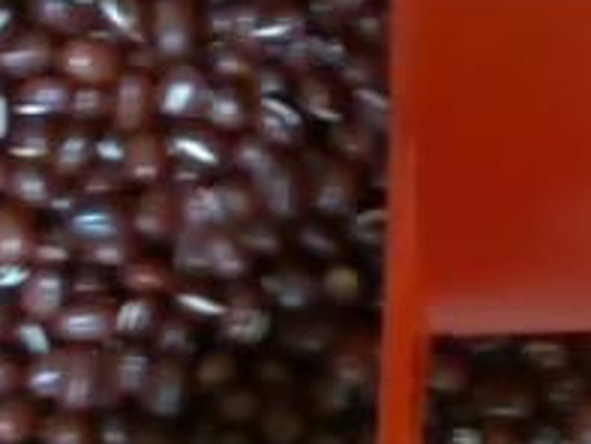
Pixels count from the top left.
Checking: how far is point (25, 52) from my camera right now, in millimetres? 118 millimetres
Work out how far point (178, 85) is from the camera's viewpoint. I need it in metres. 0.118 metres
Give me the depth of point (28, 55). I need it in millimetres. 118 millimetres
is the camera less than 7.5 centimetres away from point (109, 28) No
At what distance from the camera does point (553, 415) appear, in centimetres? 12.0 centimetres
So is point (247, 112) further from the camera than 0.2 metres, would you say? No
